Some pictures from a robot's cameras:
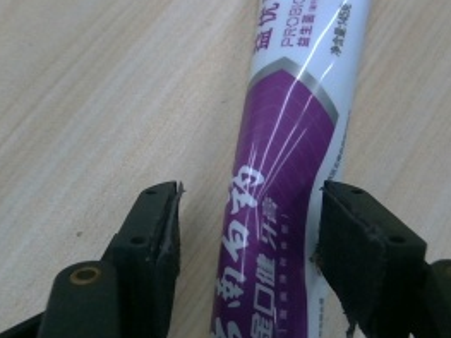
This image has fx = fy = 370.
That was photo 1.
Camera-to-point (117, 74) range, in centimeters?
13.1 cm
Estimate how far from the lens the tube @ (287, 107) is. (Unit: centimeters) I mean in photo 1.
10.3 cm
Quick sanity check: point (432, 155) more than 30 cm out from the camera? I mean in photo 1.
no
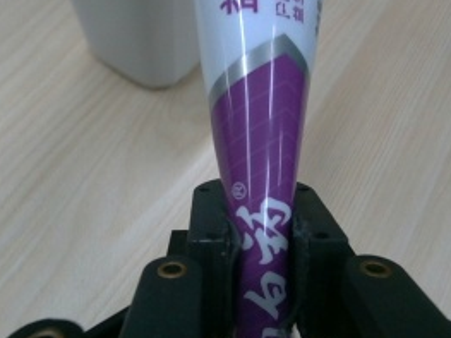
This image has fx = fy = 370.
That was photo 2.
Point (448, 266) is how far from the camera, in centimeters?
19.3 cm
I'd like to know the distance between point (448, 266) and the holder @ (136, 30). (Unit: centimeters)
20.0 cm
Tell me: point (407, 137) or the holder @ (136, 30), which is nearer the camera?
the holder @ (136, 30)
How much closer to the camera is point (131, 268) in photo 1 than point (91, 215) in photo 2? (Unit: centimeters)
12.3 cm
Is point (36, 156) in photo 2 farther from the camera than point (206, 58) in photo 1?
yes
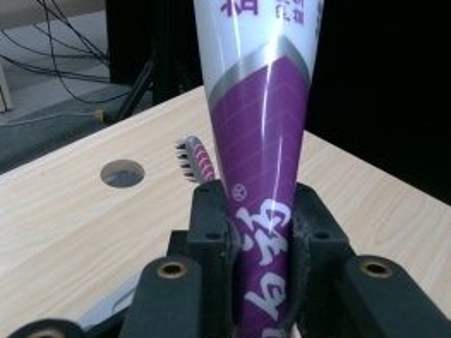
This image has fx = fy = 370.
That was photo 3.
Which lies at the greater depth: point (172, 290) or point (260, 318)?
point (260, 318)
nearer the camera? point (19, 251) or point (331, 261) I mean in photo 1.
point (331, 261)
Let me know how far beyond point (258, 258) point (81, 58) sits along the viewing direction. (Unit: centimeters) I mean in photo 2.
15.7 cm
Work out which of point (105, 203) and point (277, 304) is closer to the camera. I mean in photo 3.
point (277, 304)
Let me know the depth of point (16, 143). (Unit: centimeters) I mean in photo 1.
12.4 cm
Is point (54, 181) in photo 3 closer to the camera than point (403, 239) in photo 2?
no
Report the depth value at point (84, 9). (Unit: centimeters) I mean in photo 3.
155.7 cm
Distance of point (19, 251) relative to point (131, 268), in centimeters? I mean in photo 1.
6.9 cm
